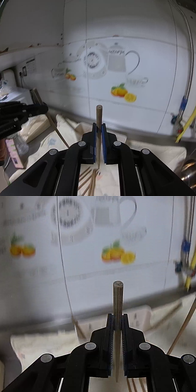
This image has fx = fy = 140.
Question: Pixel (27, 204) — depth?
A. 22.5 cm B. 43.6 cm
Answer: A

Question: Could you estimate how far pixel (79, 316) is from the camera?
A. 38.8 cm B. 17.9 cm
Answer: A

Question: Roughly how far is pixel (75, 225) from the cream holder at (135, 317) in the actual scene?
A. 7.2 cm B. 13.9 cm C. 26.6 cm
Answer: C

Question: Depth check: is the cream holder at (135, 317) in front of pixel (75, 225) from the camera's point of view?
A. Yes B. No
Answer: B

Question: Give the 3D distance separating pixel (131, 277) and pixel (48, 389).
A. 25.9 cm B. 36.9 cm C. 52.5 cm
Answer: B

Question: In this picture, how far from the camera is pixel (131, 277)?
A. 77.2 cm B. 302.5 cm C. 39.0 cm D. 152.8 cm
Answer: C

